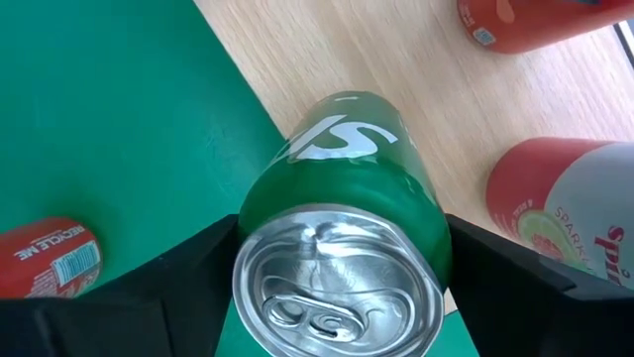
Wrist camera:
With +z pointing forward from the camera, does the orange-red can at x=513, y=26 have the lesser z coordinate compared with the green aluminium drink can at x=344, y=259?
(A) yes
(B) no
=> B
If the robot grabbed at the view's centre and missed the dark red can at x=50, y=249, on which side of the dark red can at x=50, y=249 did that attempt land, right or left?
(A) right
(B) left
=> A
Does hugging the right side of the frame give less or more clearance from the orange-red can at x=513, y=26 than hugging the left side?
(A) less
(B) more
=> A
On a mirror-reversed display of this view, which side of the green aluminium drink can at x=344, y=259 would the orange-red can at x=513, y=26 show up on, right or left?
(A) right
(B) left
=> B
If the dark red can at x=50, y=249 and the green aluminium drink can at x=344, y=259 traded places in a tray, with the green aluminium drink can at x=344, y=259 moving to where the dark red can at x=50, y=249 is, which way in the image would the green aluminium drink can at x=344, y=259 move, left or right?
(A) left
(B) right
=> A
